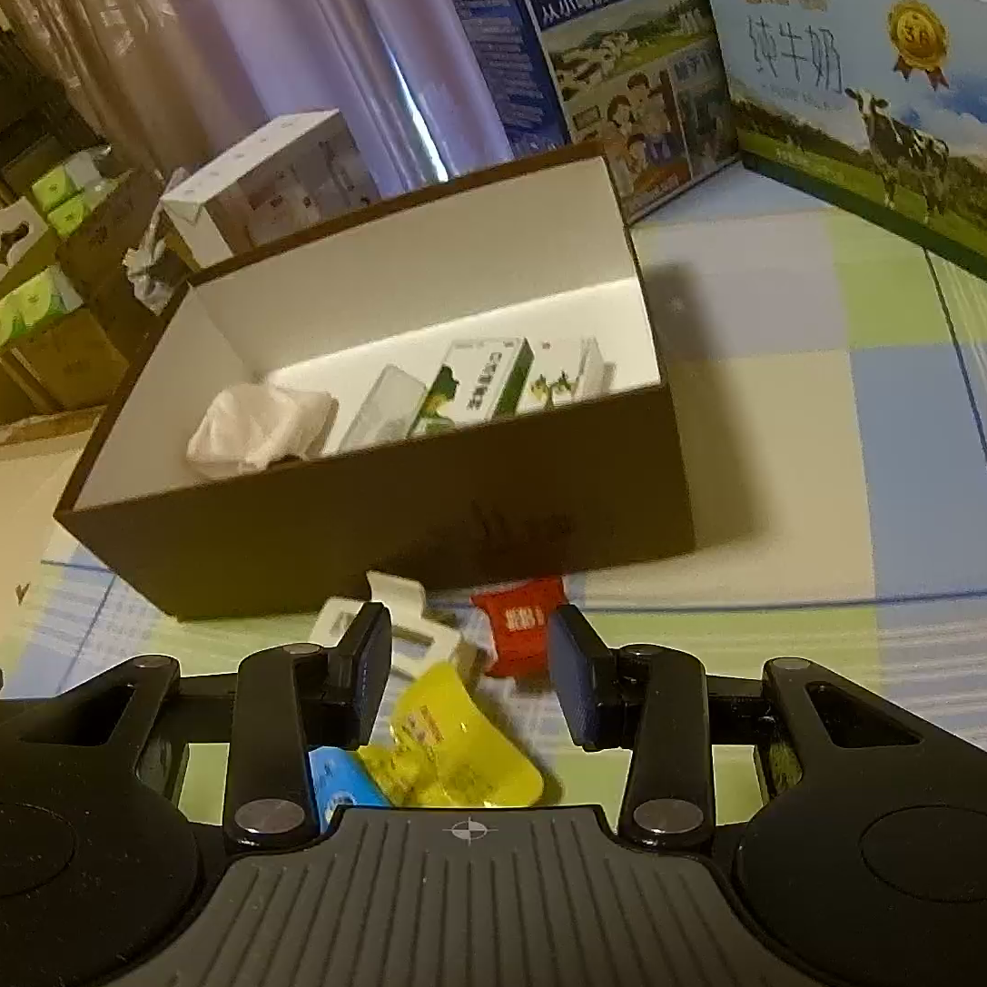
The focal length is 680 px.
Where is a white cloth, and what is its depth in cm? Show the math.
Position in the image: (254, 425)
Opposite edges: (190, 440), (333, 407)
Size in pixels = sqrt((333 - 190)^2 + (440 - 407)^2) = 147 px
Real size: about 11.0 cm
Distance = focal length * real size / size in pixels = 680 * 11.0 / 147 = 50.9 cm
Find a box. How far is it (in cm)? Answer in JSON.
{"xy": [901, 85], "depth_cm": 33.8}
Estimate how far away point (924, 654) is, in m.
0.252
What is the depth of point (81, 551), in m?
0.523
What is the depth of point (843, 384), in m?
0.367
